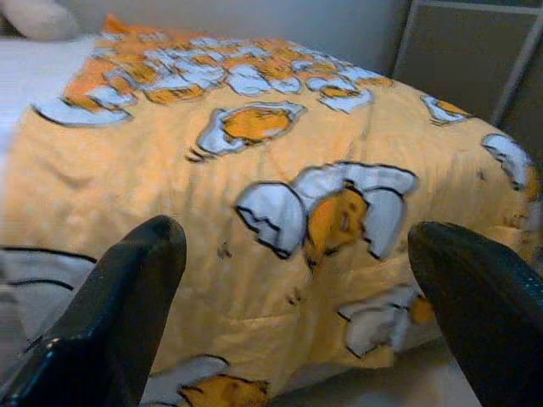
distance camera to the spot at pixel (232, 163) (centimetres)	49.9
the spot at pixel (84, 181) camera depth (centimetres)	43.0
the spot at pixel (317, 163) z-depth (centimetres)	53.2
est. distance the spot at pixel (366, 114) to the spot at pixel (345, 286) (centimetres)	33.5
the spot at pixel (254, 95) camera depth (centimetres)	73.7
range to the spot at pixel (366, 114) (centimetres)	67.7
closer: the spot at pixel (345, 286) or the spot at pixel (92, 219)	spot at pixel (92, 219)
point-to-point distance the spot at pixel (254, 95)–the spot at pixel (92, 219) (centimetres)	44.4
